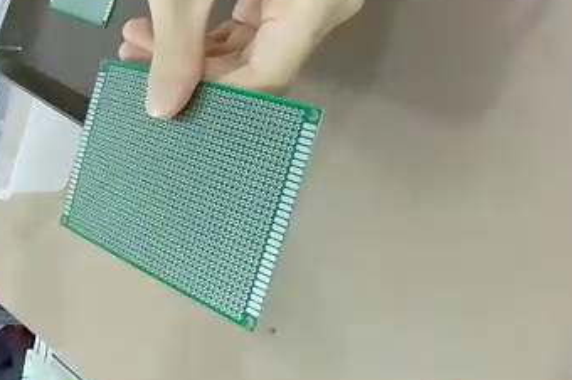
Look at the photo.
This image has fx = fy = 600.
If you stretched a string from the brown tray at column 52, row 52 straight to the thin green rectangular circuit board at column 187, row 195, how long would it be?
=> 381 millimetres
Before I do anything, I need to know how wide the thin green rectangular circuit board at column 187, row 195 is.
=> 84 millimetres
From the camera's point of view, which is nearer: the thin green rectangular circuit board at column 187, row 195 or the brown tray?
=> the thin green rectangular circuit board
